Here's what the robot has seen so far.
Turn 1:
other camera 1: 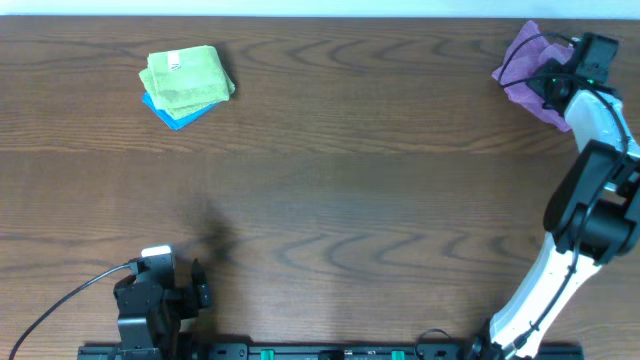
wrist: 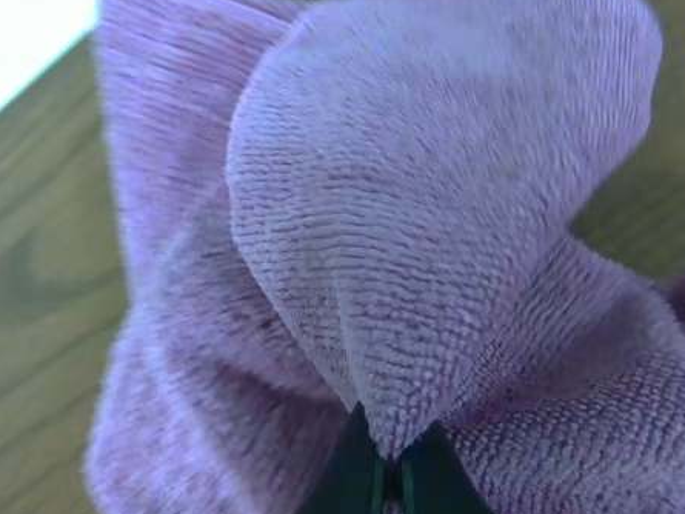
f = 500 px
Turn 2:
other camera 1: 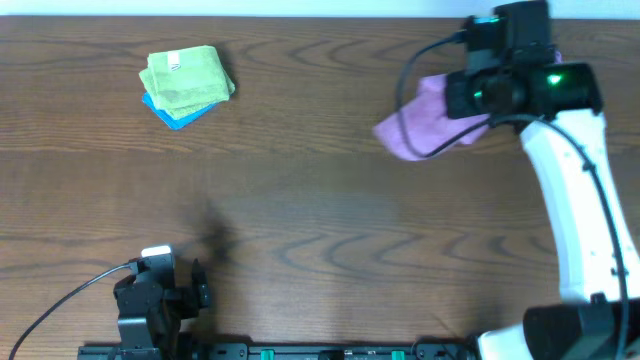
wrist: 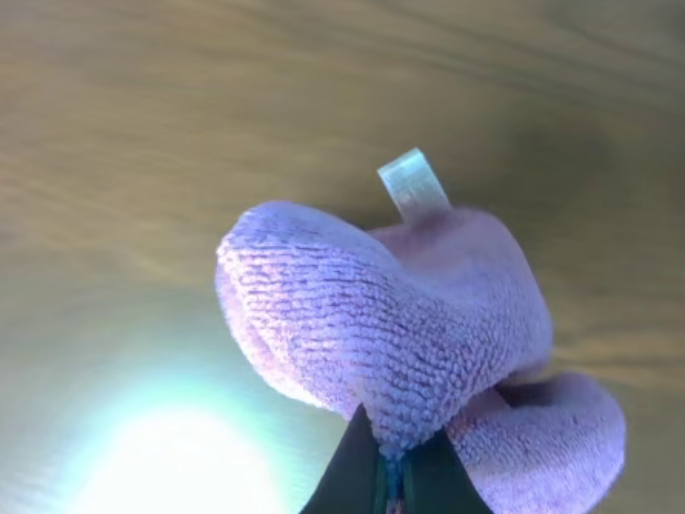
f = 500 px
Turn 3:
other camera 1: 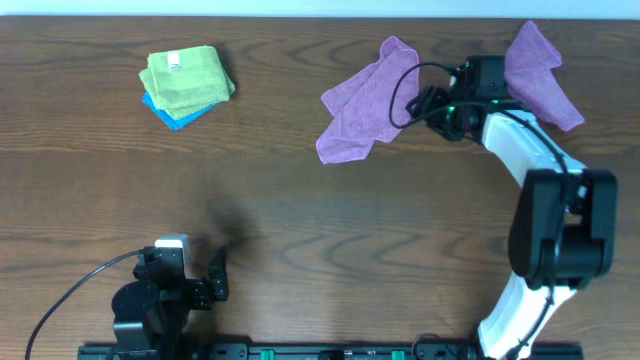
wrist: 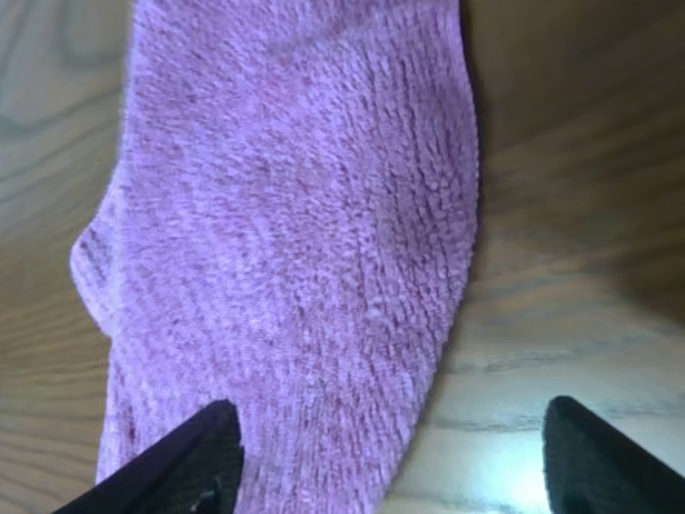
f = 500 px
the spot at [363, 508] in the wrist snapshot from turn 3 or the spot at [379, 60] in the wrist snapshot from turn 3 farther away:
The spot at [363, 508] in the wrist snapshot from turn 3.
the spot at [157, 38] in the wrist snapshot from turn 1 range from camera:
16 cm.
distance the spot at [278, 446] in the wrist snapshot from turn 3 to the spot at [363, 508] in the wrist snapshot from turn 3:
4 cm.
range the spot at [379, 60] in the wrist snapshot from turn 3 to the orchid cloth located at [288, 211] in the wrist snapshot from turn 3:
6 cm.
